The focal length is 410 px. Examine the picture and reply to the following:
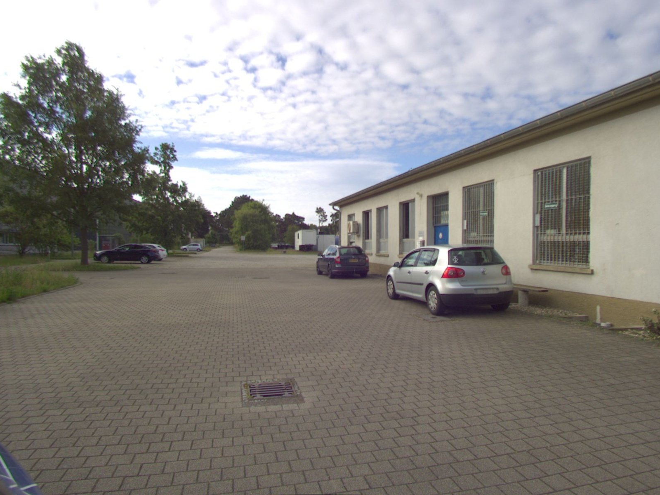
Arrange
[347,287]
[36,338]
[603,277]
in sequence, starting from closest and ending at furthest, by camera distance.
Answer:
[36,338]
[603,277]
[347,287]

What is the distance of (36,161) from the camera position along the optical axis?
20982 millimetres

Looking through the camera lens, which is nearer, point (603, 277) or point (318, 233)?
point (603, 277)

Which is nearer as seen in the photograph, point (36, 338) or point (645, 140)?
point (36, 338)

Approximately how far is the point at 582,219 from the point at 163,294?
11291 millimetres

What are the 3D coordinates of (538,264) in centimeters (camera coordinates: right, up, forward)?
(497, -38, 990)

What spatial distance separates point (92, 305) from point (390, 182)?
11.7 m

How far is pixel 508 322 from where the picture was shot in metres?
7.94

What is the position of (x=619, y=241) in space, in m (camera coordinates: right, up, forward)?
(5.41, 0.12, 7.81)

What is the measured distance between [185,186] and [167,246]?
7.72m

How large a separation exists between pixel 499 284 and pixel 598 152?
10.4 ft

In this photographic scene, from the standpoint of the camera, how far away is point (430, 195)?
15159mm

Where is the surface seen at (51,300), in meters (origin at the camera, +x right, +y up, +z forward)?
(-7.54, -1.39, 10.98)

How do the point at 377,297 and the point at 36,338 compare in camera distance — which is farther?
the point at 377,297

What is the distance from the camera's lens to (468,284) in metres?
8.37

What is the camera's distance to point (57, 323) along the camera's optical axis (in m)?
8.00

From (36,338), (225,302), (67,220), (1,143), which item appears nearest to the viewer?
(36,338)

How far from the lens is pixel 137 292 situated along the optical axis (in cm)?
1320

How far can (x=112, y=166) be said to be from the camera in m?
22.3

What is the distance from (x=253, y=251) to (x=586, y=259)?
73101 millimetres

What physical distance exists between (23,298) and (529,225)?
13.1 meters

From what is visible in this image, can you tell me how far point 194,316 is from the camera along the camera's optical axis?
890cm

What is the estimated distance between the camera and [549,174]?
395 inches
